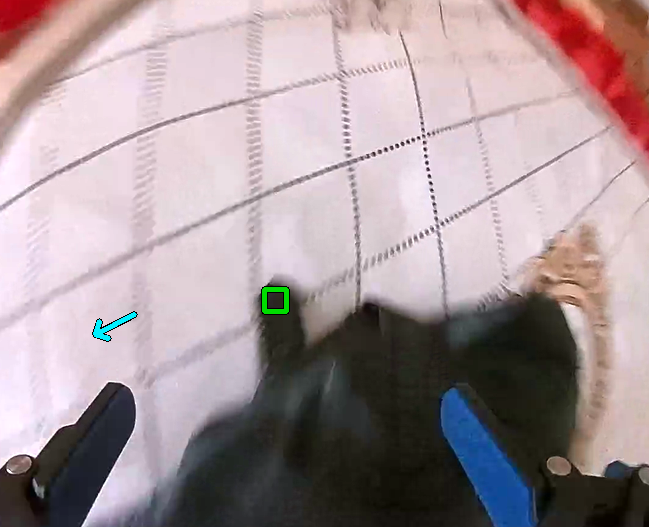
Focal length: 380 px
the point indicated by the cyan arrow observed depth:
16.0 cm.
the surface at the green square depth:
18.1 cm.
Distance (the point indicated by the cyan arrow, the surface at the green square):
9.4 cm.
